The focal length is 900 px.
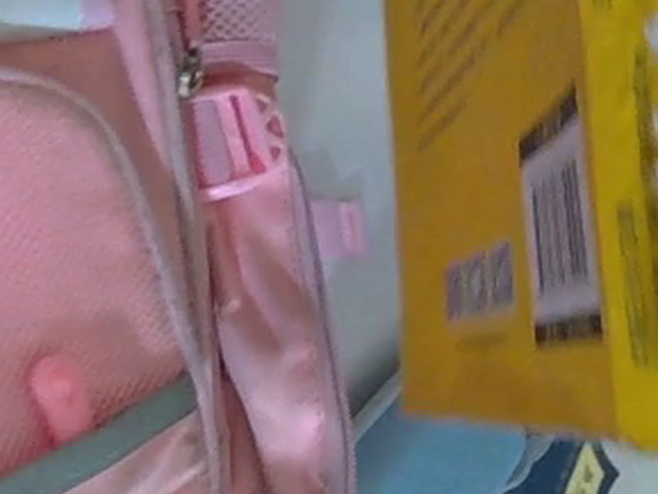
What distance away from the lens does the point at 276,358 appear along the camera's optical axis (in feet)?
0.89

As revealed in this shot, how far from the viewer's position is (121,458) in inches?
8.30

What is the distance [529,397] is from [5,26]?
0.15 m

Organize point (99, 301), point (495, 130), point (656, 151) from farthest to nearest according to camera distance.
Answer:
point (99, 301), point (495, 130), point (656, 151)

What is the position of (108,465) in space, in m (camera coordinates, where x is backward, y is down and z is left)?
(-0.207, 0.051, 0.052)

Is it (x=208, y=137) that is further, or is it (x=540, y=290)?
(x=208, y=137)

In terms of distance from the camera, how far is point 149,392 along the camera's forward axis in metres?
0.23

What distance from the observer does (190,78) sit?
25.6 cm

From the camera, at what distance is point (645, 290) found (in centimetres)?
11.8

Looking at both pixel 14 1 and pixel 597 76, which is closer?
pixel 597 76

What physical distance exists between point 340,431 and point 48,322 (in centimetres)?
10.0

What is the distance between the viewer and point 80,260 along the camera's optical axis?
8.59 inches

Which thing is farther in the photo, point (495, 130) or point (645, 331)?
point (495, 130)

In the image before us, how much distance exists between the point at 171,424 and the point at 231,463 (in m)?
0.05

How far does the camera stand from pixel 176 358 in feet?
0.78

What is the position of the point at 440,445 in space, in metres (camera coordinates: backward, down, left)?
(-0.385, 0.085, -0.047)

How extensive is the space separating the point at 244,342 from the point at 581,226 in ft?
0.52

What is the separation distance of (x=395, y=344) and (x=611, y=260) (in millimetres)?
311

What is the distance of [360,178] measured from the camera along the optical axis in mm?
423

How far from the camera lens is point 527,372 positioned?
149 mm

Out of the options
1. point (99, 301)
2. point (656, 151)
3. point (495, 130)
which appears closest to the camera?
point (656, 151)

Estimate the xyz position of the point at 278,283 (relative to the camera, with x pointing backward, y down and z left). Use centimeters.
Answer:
(-28.0, 1.1, 1.6)

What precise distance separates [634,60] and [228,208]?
0.562ft
